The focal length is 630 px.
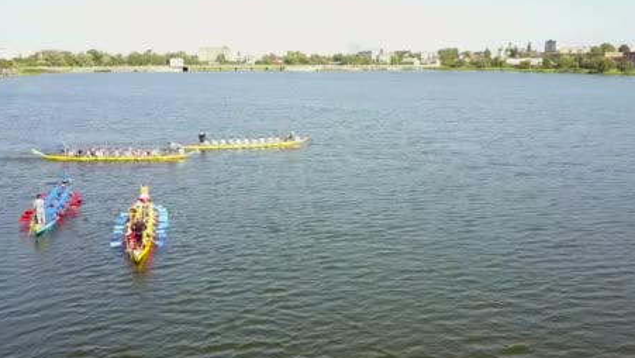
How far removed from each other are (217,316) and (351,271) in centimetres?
768

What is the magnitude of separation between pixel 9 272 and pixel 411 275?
19869mm

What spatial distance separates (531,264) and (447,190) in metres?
16.9

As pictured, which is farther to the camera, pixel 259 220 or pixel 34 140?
pixel 34 140

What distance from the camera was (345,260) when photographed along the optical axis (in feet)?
108

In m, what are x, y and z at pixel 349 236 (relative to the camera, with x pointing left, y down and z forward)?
(-1.91, 3.36, 37.12)

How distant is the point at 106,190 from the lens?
50.7 m

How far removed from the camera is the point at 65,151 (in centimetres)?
6526

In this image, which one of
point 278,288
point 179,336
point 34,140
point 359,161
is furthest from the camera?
point 34,140

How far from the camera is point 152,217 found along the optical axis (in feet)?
121

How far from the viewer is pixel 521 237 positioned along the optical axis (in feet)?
119

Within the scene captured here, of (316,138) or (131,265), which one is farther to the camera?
(316,138)

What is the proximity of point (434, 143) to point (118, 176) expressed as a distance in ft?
119

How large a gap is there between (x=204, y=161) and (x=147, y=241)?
31.0 metres

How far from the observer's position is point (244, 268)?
105 ft

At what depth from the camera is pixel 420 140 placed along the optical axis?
7705 cm

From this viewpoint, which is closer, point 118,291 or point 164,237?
point 118,291

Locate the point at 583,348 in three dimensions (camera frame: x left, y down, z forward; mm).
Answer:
(-9955, 6347, 23243)

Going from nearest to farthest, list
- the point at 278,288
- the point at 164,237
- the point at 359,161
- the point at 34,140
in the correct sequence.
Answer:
the point at 278,288 < the point at 164,237 < the point at 359,161 < the point at 34,140

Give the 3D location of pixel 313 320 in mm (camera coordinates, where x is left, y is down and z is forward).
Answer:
(172, 5819, 25852)

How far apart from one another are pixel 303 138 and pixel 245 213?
3550 cm

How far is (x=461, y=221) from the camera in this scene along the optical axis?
3971 centimetres

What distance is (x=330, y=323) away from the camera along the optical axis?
25.6 m
